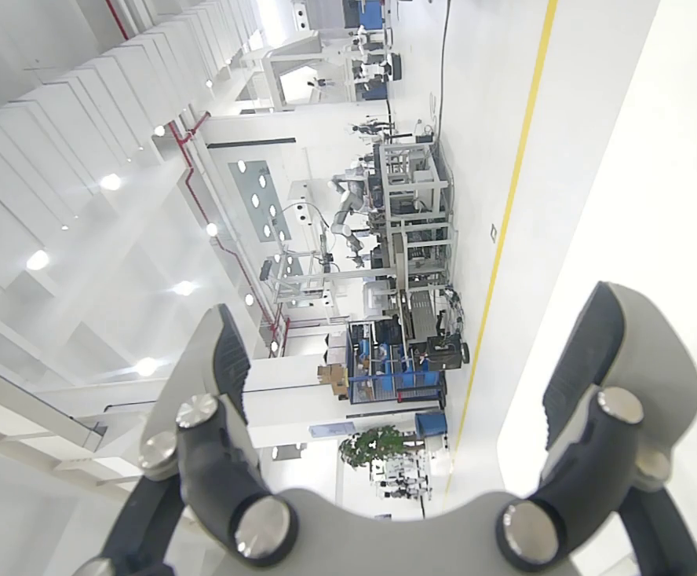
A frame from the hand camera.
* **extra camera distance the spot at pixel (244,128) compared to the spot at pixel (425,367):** 2.9 m
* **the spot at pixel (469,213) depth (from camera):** 3.3 m
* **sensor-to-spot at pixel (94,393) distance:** 5.7 m
